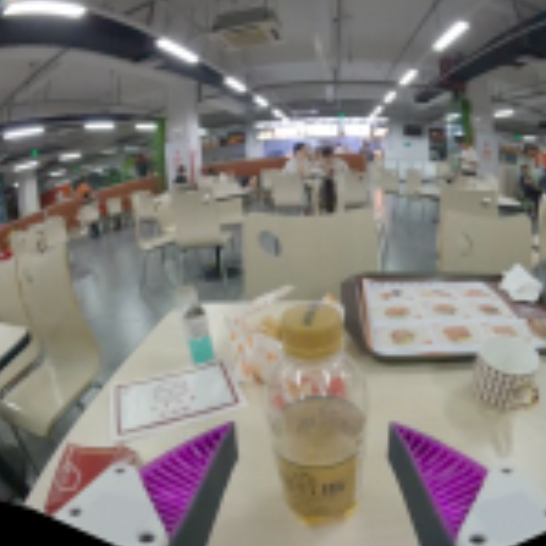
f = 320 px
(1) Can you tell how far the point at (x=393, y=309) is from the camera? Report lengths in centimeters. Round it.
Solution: 51 cm.
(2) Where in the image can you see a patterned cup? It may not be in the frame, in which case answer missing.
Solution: (x=503, y=371)
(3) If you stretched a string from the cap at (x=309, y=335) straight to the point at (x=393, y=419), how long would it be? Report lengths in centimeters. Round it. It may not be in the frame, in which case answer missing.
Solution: 22 cm.
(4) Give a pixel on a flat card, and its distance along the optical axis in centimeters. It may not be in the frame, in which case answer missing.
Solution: (x=174, y=397), 37 cm
